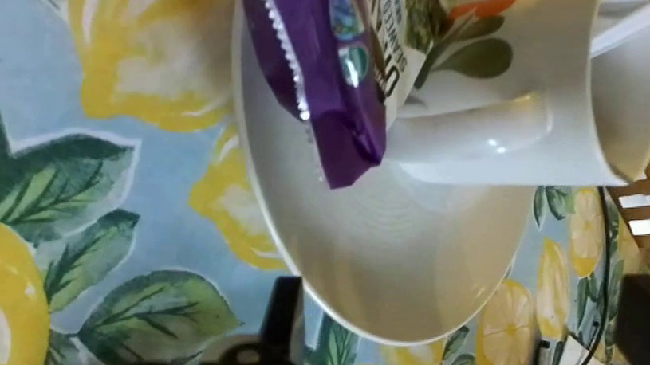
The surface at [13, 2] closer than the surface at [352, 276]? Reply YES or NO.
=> YES
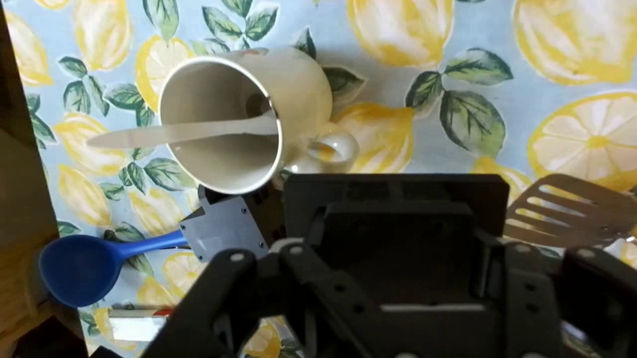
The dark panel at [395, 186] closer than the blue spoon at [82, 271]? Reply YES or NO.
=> YES
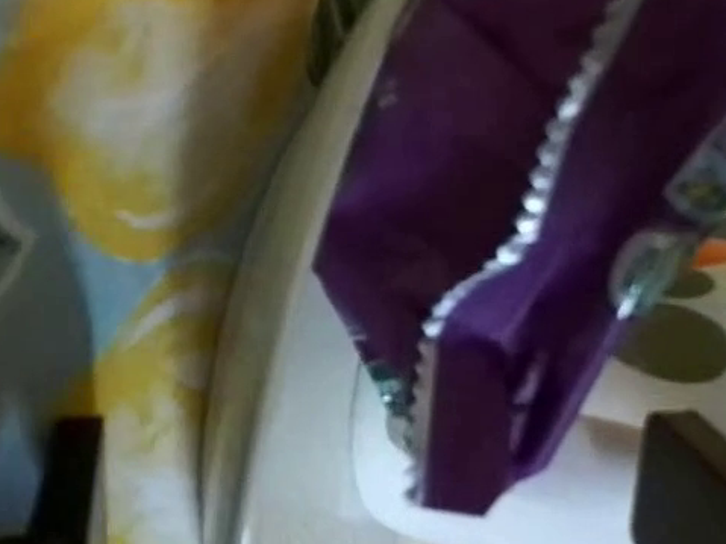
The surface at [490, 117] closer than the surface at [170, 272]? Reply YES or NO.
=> YES
